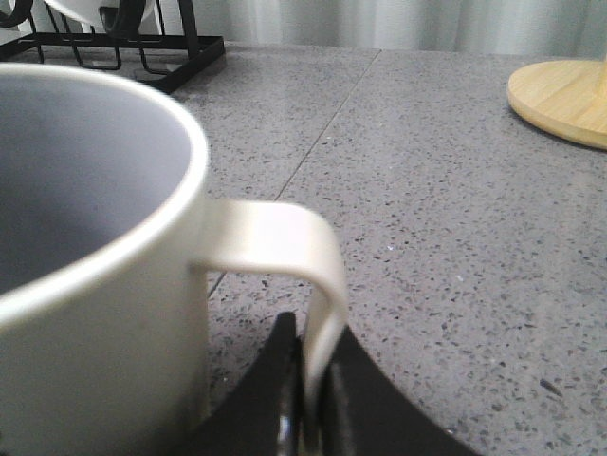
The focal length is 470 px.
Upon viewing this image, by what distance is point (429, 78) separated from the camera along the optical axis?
1.269ft

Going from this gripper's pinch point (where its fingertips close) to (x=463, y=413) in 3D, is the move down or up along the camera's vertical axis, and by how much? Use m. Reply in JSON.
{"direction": "down", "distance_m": 0.026}

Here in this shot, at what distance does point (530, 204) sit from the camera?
22.8 cm

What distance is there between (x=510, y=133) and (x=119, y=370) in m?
0.287

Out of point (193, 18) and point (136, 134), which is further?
point (193, 18)

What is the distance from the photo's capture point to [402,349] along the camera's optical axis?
15.9 cm

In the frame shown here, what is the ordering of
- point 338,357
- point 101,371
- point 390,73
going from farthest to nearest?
point 390,73
point 338,357
point 101,371

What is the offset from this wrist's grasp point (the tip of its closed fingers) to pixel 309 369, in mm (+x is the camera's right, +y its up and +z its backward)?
(-1, 4, 29)

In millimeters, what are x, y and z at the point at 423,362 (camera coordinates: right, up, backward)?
(40, -48, -154)

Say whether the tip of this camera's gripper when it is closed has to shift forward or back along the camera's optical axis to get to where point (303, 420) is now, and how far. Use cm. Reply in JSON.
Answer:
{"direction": "back", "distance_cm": 2.4}

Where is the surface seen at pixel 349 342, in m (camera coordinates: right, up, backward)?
(0.010, -0.025, -0.094)

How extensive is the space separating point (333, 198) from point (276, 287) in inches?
2.77

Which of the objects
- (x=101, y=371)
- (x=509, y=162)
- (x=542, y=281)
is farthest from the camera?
(x=509, y=162)

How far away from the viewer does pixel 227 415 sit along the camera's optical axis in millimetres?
71

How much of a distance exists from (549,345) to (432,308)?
1.53 inches

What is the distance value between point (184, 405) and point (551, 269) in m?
0.159

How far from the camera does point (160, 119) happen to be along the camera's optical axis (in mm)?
88

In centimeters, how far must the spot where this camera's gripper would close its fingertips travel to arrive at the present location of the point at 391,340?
5.4

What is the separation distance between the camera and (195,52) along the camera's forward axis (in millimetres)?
416

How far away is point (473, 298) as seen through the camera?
17.7 cm

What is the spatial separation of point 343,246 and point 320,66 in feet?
0.871

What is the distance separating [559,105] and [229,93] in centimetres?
23.4

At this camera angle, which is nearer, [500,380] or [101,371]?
[101,371]

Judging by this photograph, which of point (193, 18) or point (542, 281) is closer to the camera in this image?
point (542, 281)

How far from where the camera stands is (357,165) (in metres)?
0.267

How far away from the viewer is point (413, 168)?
0.859 feet

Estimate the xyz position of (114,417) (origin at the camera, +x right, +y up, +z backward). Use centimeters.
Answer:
(-2.8, -3.0, -7.0)
